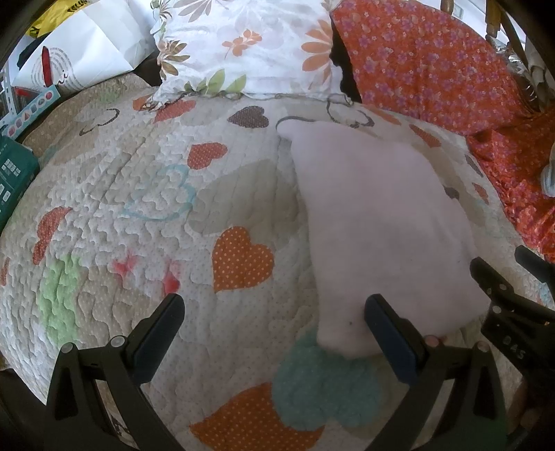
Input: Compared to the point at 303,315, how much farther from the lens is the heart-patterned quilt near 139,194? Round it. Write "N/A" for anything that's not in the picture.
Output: 6cm
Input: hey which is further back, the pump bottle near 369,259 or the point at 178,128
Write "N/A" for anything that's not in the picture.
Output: N/A
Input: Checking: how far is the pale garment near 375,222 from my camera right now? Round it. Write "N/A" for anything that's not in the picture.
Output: 15cm
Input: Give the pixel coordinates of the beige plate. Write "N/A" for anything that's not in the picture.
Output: N/A
